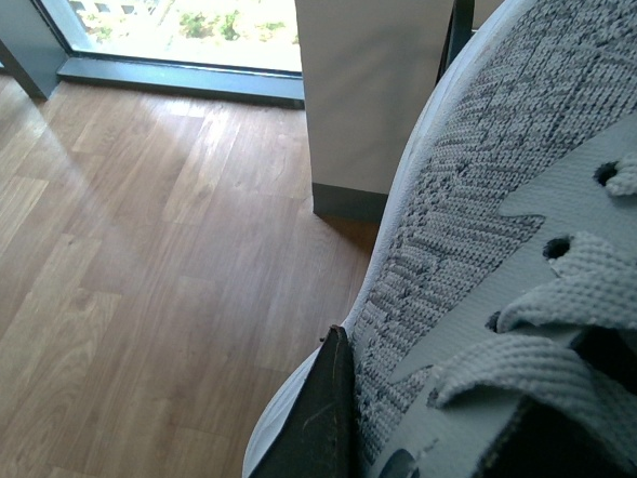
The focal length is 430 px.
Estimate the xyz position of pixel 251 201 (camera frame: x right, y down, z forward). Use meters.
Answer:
(-0.150, -0.083, 0.964)

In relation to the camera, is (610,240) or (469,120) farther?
(469,120)

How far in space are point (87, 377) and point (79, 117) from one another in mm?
740

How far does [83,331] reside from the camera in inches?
32.32

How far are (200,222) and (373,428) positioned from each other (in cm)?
91.5

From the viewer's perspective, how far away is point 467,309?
7.1cm

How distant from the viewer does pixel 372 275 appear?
0.324 feet

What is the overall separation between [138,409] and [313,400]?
2.566ft

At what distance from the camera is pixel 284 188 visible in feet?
3.213

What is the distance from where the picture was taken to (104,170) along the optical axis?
104.8 centimetres

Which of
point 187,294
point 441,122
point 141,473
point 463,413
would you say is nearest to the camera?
point 463,413

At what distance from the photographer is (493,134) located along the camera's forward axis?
87 mm

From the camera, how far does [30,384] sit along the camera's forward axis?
77.2 centimetres

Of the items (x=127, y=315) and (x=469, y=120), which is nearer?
(x=469, y=120)

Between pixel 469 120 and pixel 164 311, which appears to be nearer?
pixel 469 120

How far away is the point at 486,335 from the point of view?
66 millimetres

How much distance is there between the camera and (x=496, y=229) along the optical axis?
7.5 cm

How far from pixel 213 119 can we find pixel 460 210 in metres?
1.123

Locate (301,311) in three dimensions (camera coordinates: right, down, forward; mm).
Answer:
(-33, 138, 813)

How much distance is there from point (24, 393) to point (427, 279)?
0.924 metres

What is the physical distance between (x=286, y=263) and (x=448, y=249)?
31.42 inches

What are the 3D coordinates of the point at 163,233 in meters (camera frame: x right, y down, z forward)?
(-0.337, -0.013, 0.933)

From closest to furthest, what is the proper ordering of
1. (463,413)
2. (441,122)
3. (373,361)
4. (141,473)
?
(463,413)
(373,361)
(441,122)
(141,473)
